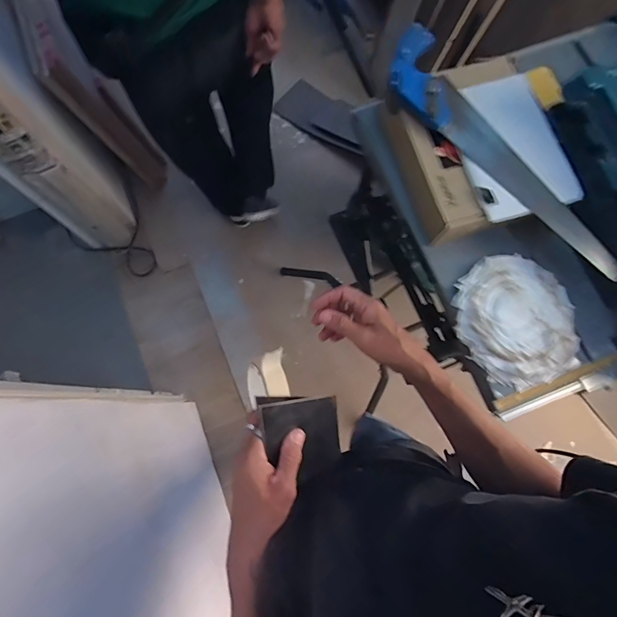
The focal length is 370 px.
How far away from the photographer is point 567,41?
2.474 ft

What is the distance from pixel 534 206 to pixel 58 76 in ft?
4.190

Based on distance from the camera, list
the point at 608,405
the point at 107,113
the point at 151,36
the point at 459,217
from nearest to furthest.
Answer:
1. the point at 459,217
2. the point at 151,36
3. the point at 107,113
4. the point at 608,405

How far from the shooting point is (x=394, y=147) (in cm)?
65.5

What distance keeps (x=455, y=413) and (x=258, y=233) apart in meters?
1.235

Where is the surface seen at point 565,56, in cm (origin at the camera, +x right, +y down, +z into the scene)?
(50.7, -49.7, 77.3)

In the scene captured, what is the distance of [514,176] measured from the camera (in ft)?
1.941

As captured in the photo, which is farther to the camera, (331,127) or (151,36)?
(331,127)

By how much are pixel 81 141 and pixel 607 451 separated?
2203 millimetres

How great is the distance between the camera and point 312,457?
0.422 metres

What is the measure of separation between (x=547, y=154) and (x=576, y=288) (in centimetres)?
22.0

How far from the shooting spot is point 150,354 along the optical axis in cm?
146.0

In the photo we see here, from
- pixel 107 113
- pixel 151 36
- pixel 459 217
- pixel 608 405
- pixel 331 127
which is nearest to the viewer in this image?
pixel 459 217

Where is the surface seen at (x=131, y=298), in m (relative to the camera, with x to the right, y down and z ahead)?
(-0.749, -0.038, 1.532)

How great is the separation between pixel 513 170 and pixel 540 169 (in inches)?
1.71

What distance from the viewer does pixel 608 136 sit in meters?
0.550

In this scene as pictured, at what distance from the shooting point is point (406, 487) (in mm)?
387

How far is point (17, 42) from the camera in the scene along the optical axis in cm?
101.5

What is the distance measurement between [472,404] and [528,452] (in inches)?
3.15

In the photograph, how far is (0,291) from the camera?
5.029ft

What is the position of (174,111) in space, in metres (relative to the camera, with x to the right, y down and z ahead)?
(-0.340, -0.492, 0.938)

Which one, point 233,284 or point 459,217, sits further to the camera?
point 233,284

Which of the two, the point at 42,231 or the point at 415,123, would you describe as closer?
the point at 415,123
